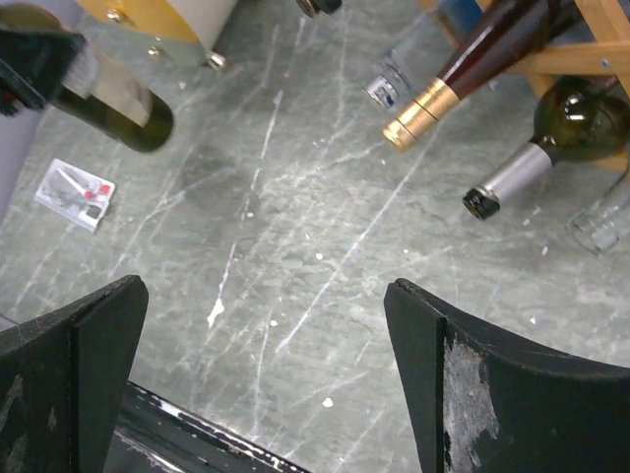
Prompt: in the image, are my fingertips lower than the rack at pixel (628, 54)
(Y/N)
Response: Y.

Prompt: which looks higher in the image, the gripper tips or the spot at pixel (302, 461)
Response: The gripper tips are higher in the image.

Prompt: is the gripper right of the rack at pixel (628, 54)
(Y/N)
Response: N.

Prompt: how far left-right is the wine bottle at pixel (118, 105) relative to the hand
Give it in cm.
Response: My estimate is 17.2 cm to the left.

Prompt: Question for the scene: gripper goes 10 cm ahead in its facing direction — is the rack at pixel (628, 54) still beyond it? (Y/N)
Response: Y.

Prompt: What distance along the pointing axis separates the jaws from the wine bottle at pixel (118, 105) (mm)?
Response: Roughly 322 mm.

